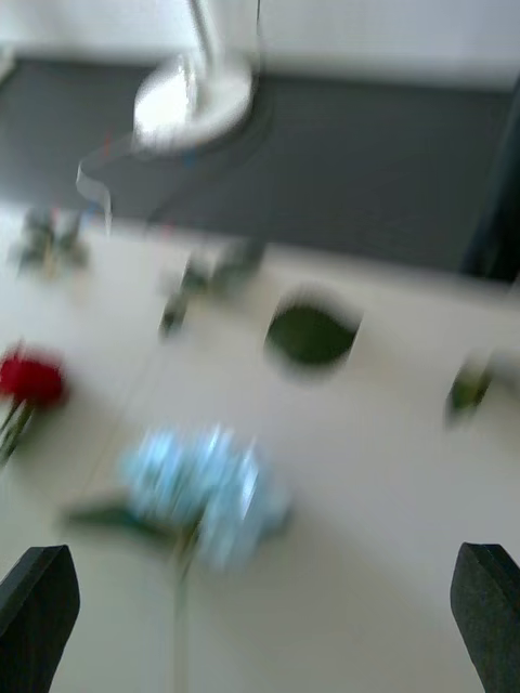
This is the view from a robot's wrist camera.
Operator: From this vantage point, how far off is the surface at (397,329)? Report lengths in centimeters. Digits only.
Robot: 46.2
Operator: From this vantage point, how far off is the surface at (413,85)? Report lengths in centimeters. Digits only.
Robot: 170.4
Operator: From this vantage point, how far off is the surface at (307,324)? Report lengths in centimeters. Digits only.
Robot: 45.6
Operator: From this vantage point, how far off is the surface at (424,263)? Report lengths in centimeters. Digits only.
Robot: 133.7
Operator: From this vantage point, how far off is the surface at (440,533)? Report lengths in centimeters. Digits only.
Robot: 37.1
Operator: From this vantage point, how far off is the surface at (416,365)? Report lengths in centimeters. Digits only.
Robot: 44.1
